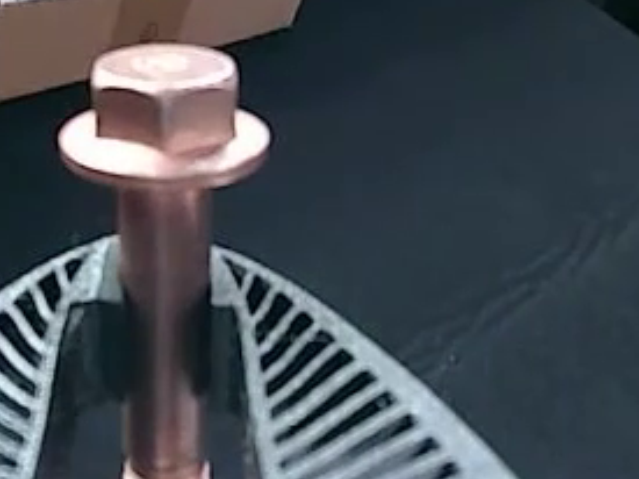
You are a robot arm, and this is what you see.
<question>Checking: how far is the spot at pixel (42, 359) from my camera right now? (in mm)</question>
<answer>106 millimetres</answer>
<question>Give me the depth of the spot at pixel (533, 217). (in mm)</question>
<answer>512 millimetres</answer>
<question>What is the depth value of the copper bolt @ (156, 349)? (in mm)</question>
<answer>120 millimetres</answer>
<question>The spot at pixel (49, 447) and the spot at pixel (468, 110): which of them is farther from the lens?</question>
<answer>The spot at pixel (468, 110)</answer>
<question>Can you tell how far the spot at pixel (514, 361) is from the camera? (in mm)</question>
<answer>433 millimetres</answer>
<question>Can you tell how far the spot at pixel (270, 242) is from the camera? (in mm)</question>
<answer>430 millimetres</answer>
